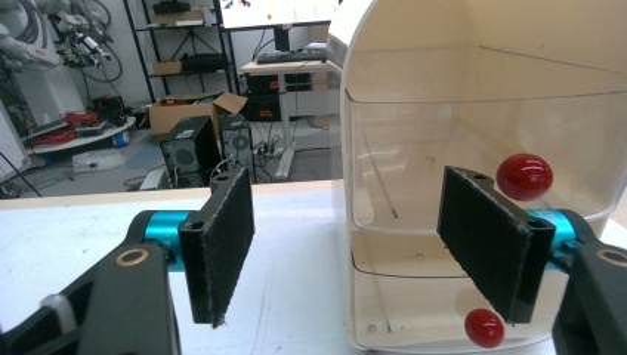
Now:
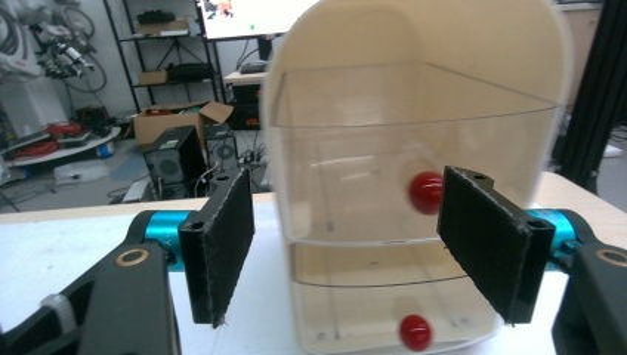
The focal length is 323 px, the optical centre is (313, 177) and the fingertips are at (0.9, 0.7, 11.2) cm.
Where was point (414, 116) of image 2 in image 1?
[464, 103]
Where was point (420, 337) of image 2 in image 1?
[491, 333]
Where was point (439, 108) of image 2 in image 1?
[496, 94]
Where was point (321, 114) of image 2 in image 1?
[381, 97]
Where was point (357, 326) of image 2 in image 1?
[413, 318]
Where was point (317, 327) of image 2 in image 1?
[367, 319]
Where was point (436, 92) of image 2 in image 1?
[493, 77]
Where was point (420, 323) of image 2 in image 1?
[490, 318]
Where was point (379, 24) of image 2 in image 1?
[433, 4]
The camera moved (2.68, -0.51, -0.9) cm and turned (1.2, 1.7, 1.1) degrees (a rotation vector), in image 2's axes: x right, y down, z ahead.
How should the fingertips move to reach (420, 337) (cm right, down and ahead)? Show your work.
In image 1: (491, 333)
Lens distortion: small
With the camera's turn undone = (491, 333) rotated by (-1.2, -1.7, -1.1) degrees = (483, 336)
Shift in x = 483 - 420 = 63 px
Pixels from centre = 483 - 313 = 170 px
Depth = (focal length * move right - pixels from centre * move ahead) / shift = (323 * 2.68 - 170 * (-0.9)) / 63 = (865.64 - (-153)) / 63 = 1018.64 / 63 = 16.2 cm
Right of the camera ~ 5.5 cm
Down from the camera ~ 8.2 cm
From the fingertips = (right, down, depth) - fingertips = (5.5, 8.2, 16.2) - (0.9, 0.7, 11.2) = (4.6, 7.5, 5.0) cm
Is that point where the fingertips would close? no
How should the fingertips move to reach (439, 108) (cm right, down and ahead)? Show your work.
In image 1: (496, 94)
Lens distortion: small
With the camera's turn undone = (496, 94) rotated by (-1.2, -1.7, -1.1) degrees = (481, 99)
Shift in x = 481 - 439 = 42 px
Pixels from centre = 481 - 313 = 168 px
Depth = (focal length * move right - pixels from centre * move ahead) / shift = (323 * 2.68 - 168 * (-0.9)) / 42 = (865.64 - (-151.2)) / 42 = 1016.84 / 42 = 24.2 cm
Right of the camera = (x - centre x) * depth / focal length = (439 - 313) * 24.2 / 323 = 9.4 cm
Down from the camera = (y - centre y) * depth / focal length = (108 - 177) * 24.2 / 323 = -5.2 cm
From the fingertips = (right, down, depth) - fingertips = (9.4, -5.2, 24.2) - (0.9, 0.7, 11.2) = (8.5, -5.9, 13.0) cm
Is that point where the fingertips would close? no
